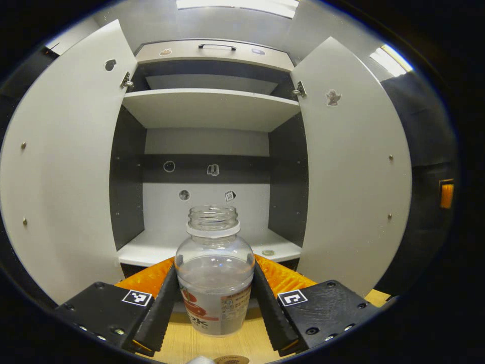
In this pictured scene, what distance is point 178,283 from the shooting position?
10.1cm

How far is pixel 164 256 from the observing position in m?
0.32

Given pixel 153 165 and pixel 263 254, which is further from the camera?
pixel 153 165

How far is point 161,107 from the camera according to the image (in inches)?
13.71

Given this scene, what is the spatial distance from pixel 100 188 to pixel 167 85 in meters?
0.47

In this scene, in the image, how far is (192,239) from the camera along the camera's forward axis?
108mm

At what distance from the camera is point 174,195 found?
516 millimetres

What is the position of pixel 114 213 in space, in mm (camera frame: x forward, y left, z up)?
(272, 284, -82)

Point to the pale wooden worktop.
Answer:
(181, 344)

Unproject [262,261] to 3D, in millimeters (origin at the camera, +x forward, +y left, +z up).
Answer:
(133, -21, -82)

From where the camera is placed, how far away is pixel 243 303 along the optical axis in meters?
0.10

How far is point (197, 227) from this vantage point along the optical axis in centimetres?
10.4

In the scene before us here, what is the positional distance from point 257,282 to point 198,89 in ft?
1.34

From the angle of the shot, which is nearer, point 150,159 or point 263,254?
point 263,254

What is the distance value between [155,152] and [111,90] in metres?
0.33

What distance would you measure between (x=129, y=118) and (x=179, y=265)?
0.45m

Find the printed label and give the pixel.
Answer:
[213,309]

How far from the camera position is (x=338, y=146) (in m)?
0.28
